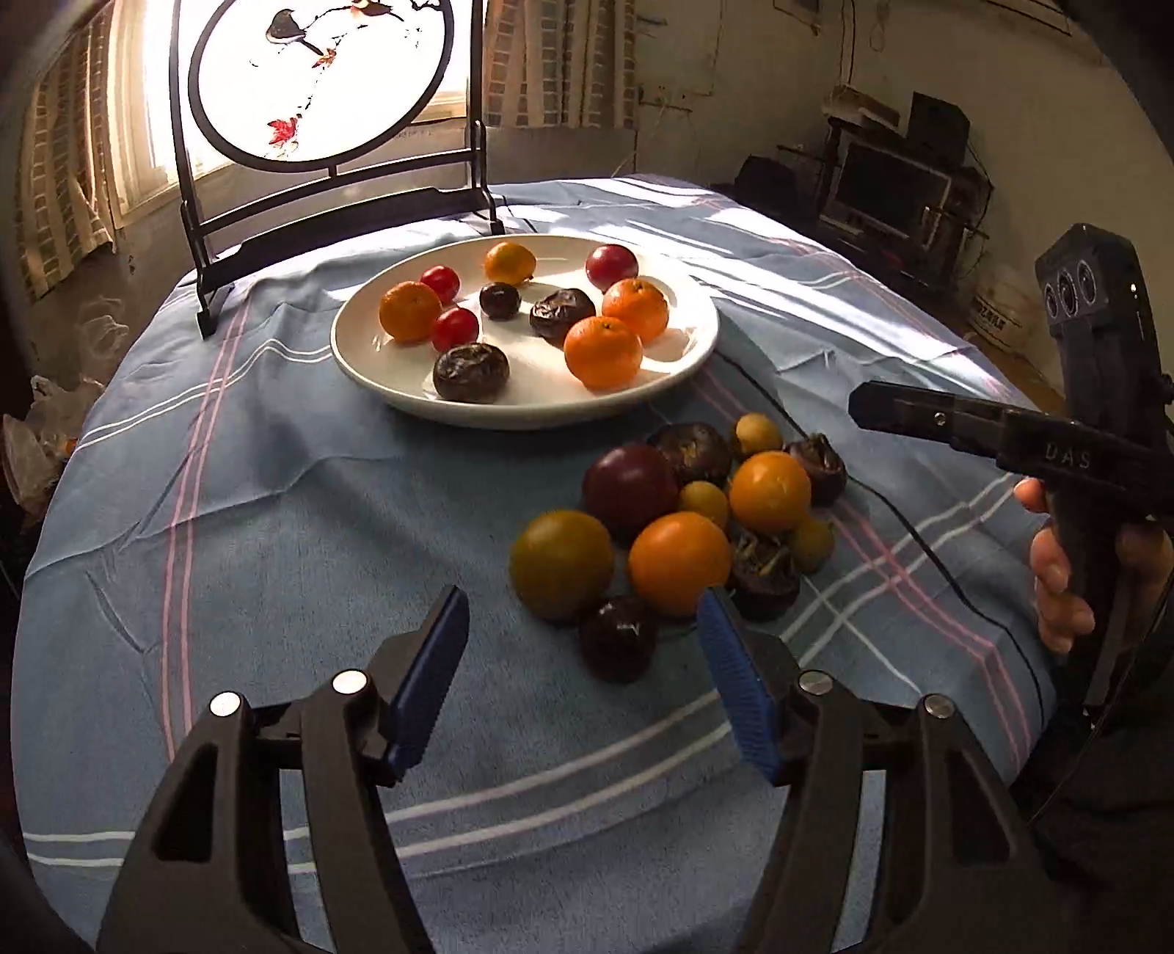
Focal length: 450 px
- I'd like to know the width of the dark fruit.
[A] 1.6 cm
[B] 5.2 cm
[C] 0.9 cm
[D] 2.9 cm
- [D] 2.9 cm
- Let me know the depth of the blue striped tablecloth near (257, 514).
[A] 29.3 cm
[B] 18.7 cm
[C] 45.9 cm
- [B] 18.7 cm
- Tell me the distance between the camera and the dark fruit.
[A] 13.9 cm
[B] 2.3 cm
[C] 4.2 cm
[D] 7.6 cm
- [A] 13.9 cm
